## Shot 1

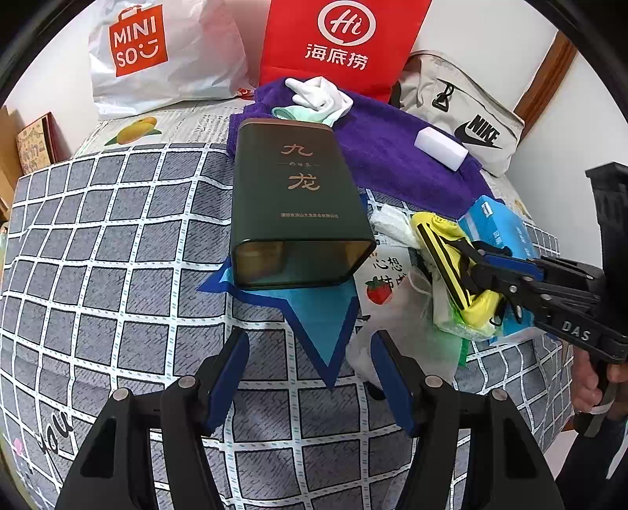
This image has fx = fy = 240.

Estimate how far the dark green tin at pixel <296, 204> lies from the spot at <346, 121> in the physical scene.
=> ~0.261 m
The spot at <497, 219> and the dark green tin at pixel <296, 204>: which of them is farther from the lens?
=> the spot at <497, 219>
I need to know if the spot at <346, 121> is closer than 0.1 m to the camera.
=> no
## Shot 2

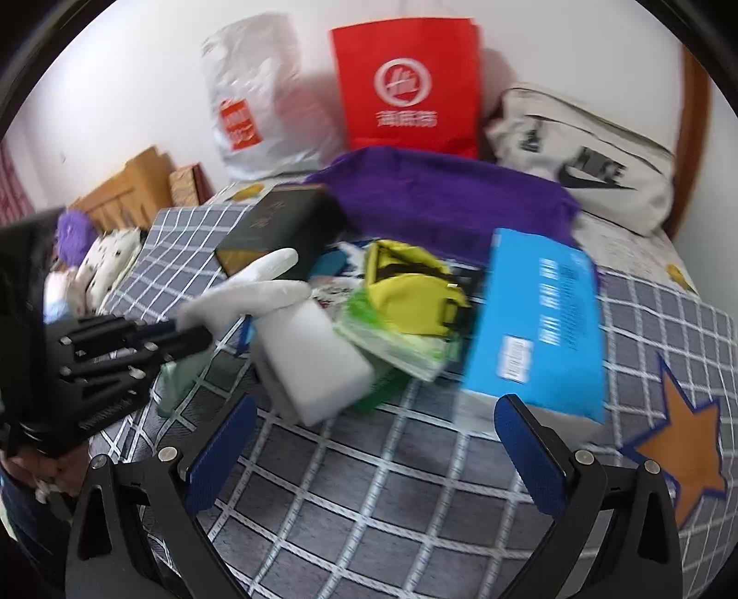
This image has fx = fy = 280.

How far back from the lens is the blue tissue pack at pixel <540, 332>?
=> ~0.145 m
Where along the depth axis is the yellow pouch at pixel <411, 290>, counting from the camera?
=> ~0.176 m
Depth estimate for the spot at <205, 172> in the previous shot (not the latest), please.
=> ~0.184 m
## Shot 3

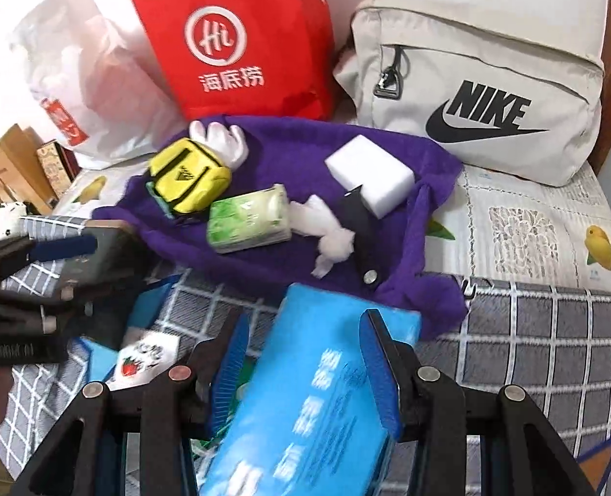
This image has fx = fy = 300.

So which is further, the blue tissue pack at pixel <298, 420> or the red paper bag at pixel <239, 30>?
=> the red paper bag
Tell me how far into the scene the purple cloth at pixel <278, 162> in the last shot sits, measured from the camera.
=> ~0.352 m
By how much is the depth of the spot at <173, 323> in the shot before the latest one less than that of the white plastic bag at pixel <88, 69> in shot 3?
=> 0.116 m
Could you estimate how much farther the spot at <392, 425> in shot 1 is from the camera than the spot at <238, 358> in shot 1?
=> ~0.037 m
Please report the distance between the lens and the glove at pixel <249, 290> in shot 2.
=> ~0.174 m
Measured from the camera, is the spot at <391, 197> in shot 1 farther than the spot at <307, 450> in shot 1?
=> yes
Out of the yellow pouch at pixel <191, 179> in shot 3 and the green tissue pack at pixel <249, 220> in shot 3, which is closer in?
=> the green tissue pack
